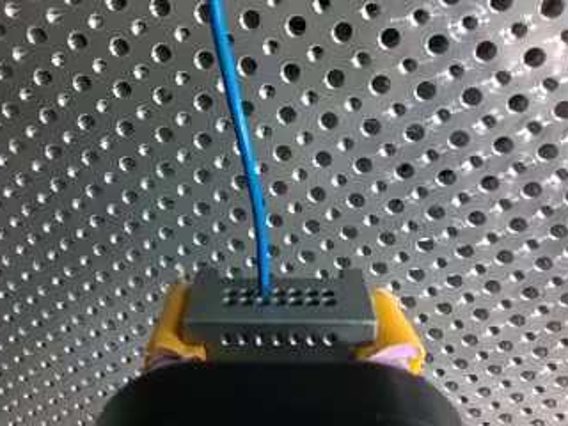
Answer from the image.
Of the point at (410, 249) and the point at (110, 347), nearest the camera position is the point at (410, 249).
Of the point at (281, 59) and the point at (245, 245), nearest the camera position is the point at (281, 59).
Seen from the camera, the point at (338, 151) lies at a depth of 26.2 cm.
The camera is separated from the point at (370, 134) by 25.7 cm.
The point at (496, 116) lies at roughly 24.4 cm from the camera.
The actual distance between the point at (281, 59) and the point at (110, 347) is close to 23.1 cm.
